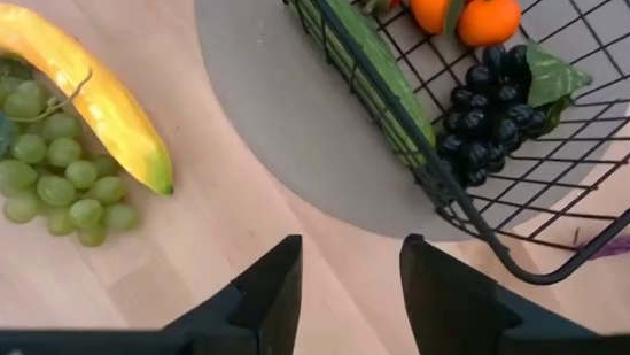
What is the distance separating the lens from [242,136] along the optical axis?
278 millimetres

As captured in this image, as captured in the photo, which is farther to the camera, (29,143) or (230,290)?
(29,143)

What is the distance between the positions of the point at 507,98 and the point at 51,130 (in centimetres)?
29.8

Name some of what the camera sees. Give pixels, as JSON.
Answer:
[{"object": "cucumber", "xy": [368, 54]}]

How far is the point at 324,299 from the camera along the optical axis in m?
0.278

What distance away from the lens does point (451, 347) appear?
73 mm

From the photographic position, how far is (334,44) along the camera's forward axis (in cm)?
23.7

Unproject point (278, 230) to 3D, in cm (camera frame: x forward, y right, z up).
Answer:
(27.8, -2.7, -3.9)

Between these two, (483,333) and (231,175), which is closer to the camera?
(483,333)

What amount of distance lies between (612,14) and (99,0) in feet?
1.359

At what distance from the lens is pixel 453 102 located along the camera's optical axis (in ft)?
0.941

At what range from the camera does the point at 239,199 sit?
0.905ft

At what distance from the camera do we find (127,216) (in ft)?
0.808

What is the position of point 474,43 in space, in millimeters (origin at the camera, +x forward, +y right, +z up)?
(287, 124, 104)

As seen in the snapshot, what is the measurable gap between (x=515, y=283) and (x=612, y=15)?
0.244 metres

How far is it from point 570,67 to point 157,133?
296 mm

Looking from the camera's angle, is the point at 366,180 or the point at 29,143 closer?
the point at 29,143

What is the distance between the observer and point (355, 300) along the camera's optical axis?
28.0cm
